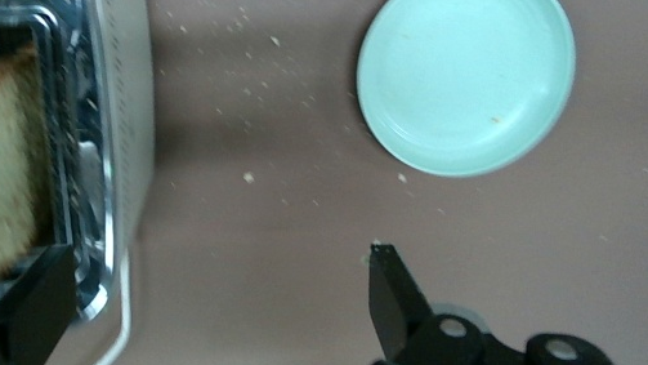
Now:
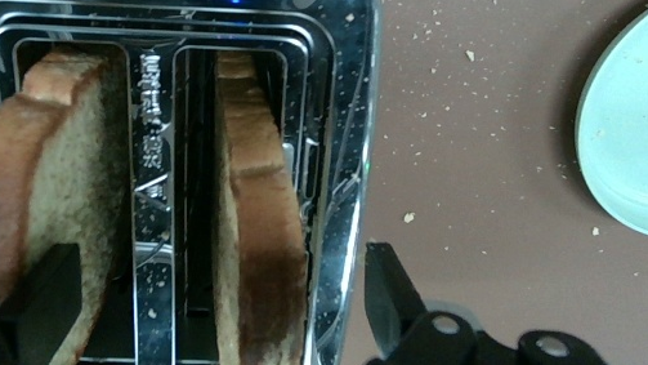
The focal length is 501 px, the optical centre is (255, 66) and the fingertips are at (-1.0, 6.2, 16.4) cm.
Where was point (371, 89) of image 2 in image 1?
[96, 45]
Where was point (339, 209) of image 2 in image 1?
[88, 129]
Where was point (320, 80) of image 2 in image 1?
[58, 41]
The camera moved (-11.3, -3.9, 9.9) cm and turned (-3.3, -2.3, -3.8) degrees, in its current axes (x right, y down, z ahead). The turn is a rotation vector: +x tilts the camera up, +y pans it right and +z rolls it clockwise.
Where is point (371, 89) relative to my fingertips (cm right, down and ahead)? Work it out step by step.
In image 1: (96, 45)
Lens distortion: small
Without the rotation = (96, 45) rotated by (3.3, 2.3, 3.8) degrees = (120, 7)
Shift in x = 120 − 371 = -251 px
Pixels from centre = 120 − 255 = -135 px
Depth = (focal length × move right − pixels from centre × move ahead) ÷ shift = (501 × (-11.3) − (-135) × 9.9) ÷ (-251) = (-5661.3 − (-1336.5)) ÷ (-251) = -4324.8 ÷ (-251) = 17.2 cm
Right of the camera = (x − centre x) × depth ÷ focal length = (371 − 255) × 17.2 ÷ 501 = 4.0 cm
Down from the camera = (y − centre y) × depth ÷ focal length = (89 − 66) × 17.2 ÷ 501 = 0.8 cm
Offset = (right, down, depth) − fingertips = (4.0, 0.8, 17.2) − (-1.0, 6.2, 16.4) = (5.0, -5.4, 0.8) cm
Is that point where the fingertips would close? no
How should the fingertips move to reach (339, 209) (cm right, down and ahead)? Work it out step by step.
In image 1: (88, 129)
Lens distortion: small
Without the rotation = (88, 129) rotated by (3.3, 2.3, 3.8) degrees = (108, 89)
Shift in x = 108 − 339 = -231 px
Pixels from centre = 108 − 255 = -147 px
Depth = (focal length × move right − pixels from centre × move ahead) ÷ shift = (501 × (-11.3) − (-147) × 9.9) ÷ (-231) = (-5661.3 − (-1455.3)) ÷ (-231) = -4206 ÷ (-231) = 18.2 cm
Right of the camera = (x − centre x) × depth ÷ focal length = (339 − 255) × 18.2 ÷ 501 = 3.1 cm
Down from the camera = (y − centre y) × depth ÷ focal length = (209 − 66) × 18.2 ÷ 501 = 5.2 cm
Offset = (right, down, depth) − fingertips = (3.1, 5.2, 18.2) − (-1.0, 6.2, 16.4) = (4.1, -1.0, 1.8) cm
Is that point where the fingertips would close? no
